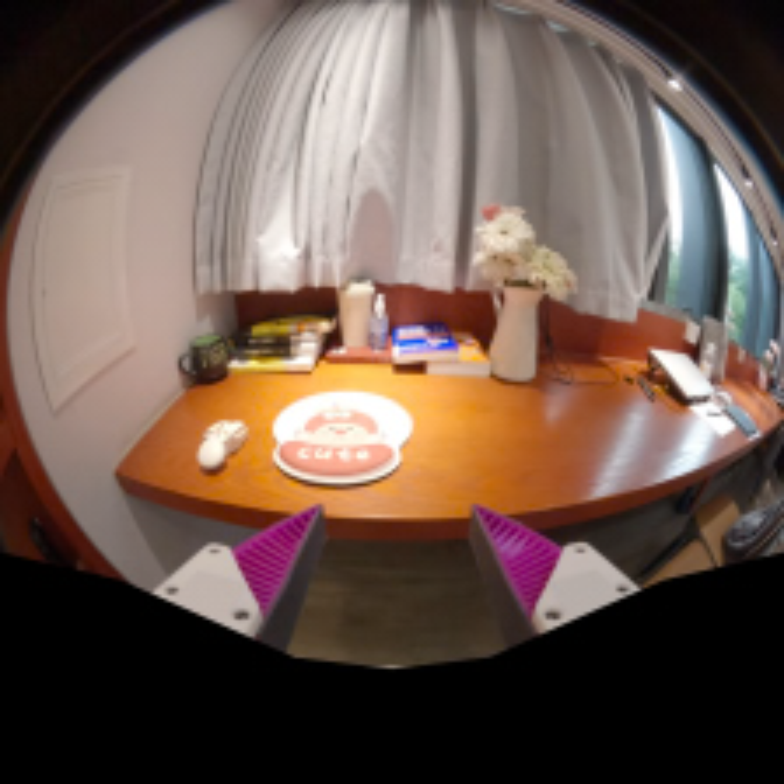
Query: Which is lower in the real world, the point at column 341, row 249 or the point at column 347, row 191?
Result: point at column 341, row 249
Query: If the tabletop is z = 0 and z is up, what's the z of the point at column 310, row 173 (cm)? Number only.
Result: 44.8
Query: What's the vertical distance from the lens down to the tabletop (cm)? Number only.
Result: 29.4
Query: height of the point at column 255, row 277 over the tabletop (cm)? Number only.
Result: 22.5
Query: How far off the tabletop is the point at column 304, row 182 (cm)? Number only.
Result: 42.6
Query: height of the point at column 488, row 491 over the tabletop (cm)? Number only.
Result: 0.0
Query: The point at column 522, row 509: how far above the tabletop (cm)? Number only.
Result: 0.0
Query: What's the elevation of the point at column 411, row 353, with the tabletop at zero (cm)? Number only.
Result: 4.9
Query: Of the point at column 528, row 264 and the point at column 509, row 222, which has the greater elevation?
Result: point at column 509, row 222
